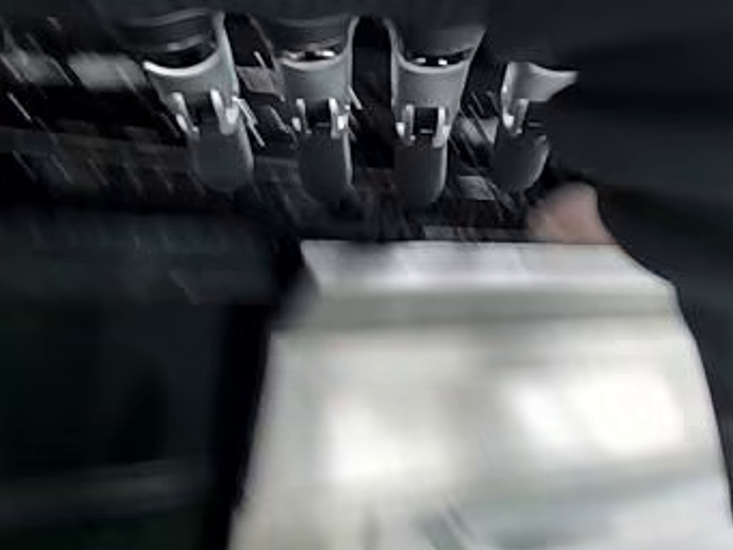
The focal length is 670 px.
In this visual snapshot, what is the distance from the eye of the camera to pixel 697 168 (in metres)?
0.061

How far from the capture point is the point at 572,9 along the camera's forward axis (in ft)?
0.208

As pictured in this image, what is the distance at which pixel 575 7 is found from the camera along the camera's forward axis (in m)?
0.063

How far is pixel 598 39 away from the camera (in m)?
0.064

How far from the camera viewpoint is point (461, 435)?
24.8 centimetres

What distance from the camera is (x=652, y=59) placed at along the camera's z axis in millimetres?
62

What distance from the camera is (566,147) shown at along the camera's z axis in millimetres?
74

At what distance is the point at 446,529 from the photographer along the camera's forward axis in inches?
10.86
